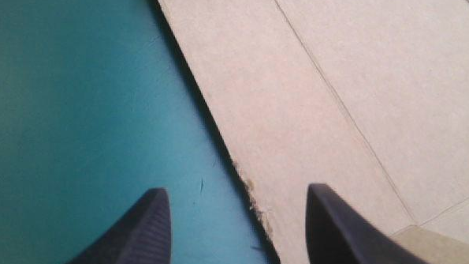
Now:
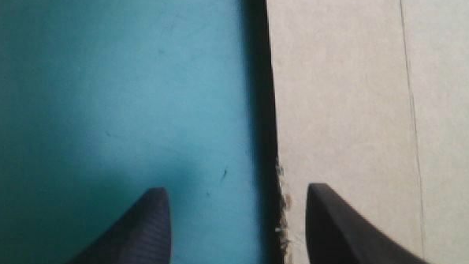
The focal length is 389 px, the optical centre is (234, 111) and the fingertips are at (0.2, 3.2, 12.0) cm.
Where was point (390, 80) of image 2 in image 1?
[306, 82]
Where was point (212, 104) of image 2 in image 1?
[176, 141]
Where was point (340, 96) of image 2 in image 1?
[265, 102]
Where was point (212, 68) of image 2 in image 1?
[169, 118]
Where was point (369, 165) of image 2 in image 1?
[310, 142]
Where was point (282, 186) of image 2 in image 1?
[241, 175]
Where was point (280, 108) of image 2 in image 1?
[220, 123]
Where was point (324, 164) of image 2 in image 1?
[270, 151]
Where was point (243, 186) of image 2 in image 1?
[220, 190]
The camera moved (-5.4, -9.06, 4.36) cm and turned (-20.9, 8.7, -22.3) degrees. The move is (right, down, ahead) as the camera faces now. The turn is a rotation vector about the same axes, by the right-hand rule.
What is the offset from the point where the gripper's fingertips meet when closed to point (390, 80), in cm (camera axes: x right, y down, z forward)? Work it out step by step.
In image 1: (306, 82)
Lens distortion: small
Corrected for the turn = (306, 82) rotated by (20.9, -8.7, 22.3) degrees = (285, -45)
Disparity in y = -45 − 80 = -125 px
Pixels from centre = -45 − 111 = -156 px
Depth = (focal length × move down − pixels from centre × move ahead) / disparity = (389 × (-9.06) − (-156) × 4.36) / (-125) = (-3524.34 − (-680.16)) / (-125) = -2844.18 / (-125) = 22.8 cm
Right of the camera ≈ 9.0 cm
Down from the camera ≈ -1.7 cm
From the fingertips = (right, down, depth) − fingertips = (9.0, -1.7, 22.8) − (0.2, 3.2, 12.0) = (8.8, -4.9, 10.8) cm
Is that point where the fingertips would close? no
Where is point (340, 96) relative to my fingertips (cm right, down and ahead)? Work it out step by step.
In image 1: (265, 102)
Lens distortion: small
Corrected for the turn = (265, 102) rotated by (20.9, -8.7, 22.3) degrees = (237, -42)
Disparity in y = -42 − 96 = -138 px
Pixels from centre = -42 − 111 = -153 px
Depth = (focal length × move down − pixels from centre × move ahead) / disparity = (389 × (-9.06) − (-153) × 4.36) / (-138) = (-3524.34 − (-667.08)) / (-138) = -2857.26 / (-138) = 20.7 cm
Right of the camera = (x − centre x) × depth / focal length = (340 − 234) × 20.7 / 389 = 5.6 cm
Down from the camera = (y − centre y) × depth / focal length = (96 − 111) × 20.7 / 389 = -0.8 cm
From the fingertips = (right, down, depth) − fingertips = (5.6, -0.8, 20.7) − (0.2, 3.2, 12.0) = (5.4, -4.0, 8.7) cm
Is that point where the fingertips would close? no
